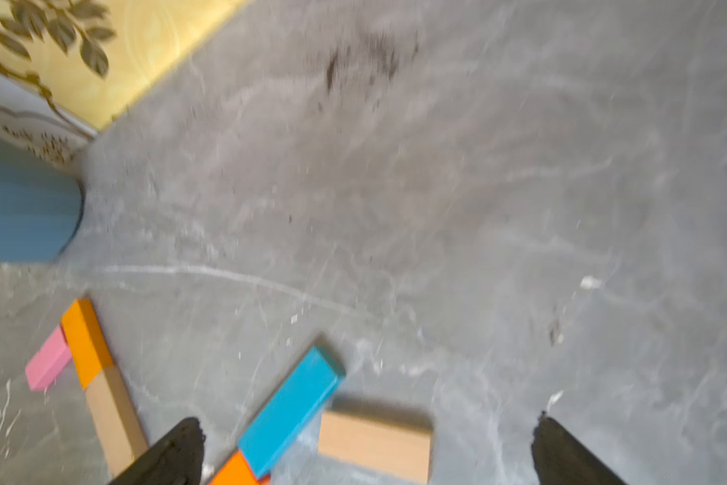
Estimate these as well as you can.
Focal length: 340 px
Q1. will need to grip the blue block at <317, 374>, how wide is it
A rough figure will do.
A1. Roughly 3 cm

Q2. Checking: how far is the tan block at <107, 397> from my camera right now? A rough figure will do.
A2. Roughly 31 cm

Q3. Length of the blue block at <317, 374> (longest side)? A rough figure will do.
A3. Roughly 9 cm

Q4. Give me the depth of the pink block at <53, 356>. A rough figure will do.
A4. Roughly 35 cm

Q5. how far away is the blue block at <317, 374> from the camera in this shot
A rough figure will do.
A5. Roughly 24 cm

